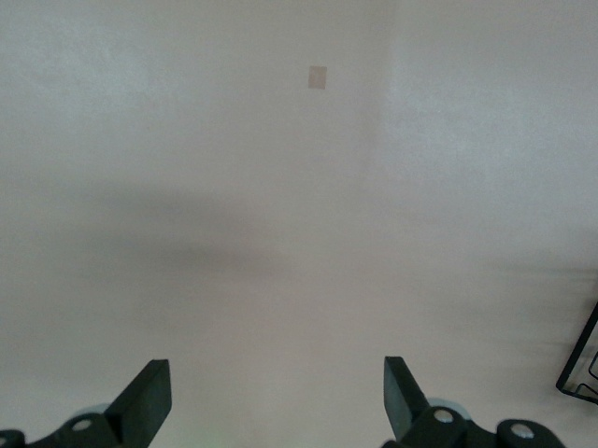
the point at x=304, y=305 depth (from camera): 0.562 meters
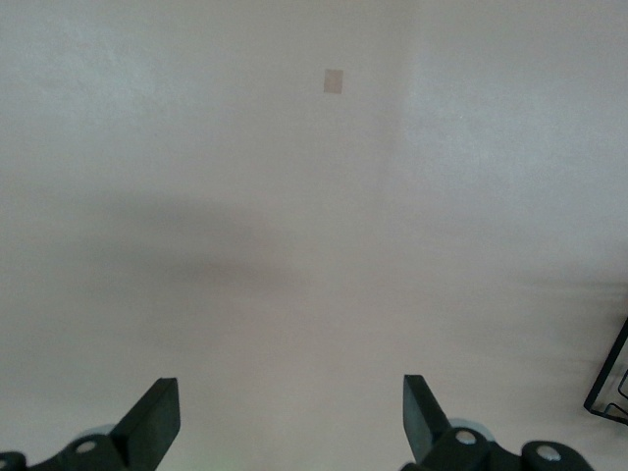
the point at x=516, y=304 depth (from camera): 0.546 meters
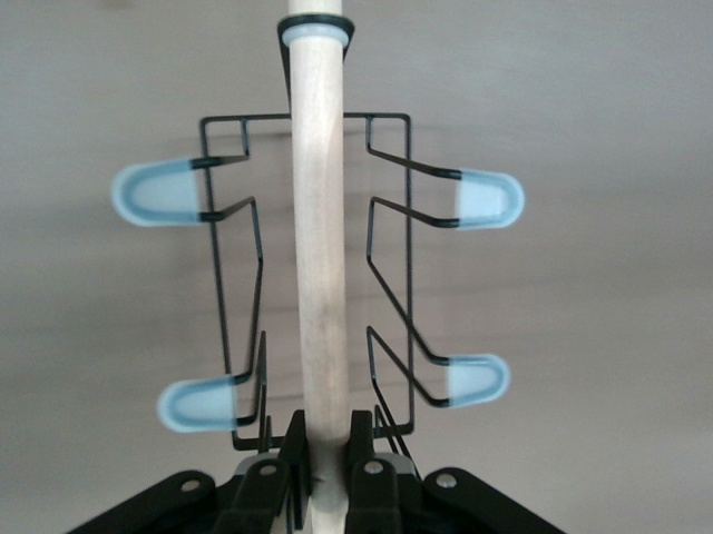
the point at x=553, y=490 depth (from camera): 0.476 meters
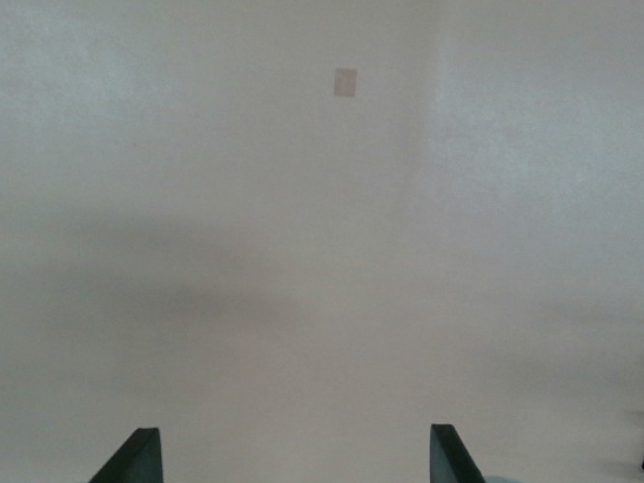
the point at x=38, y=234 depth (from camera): 0.551 meters
